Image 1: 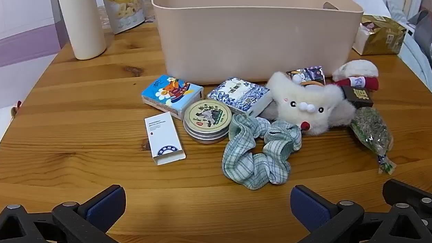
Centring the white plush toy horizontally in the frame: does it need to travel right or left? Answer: Left.
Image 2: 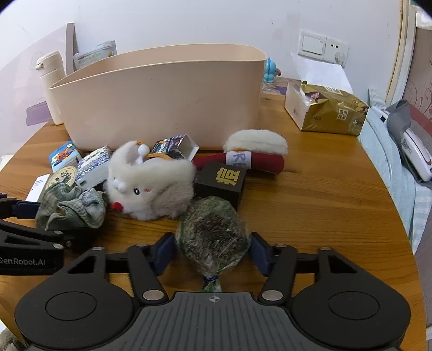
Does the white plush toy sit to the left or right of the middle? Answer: Left.
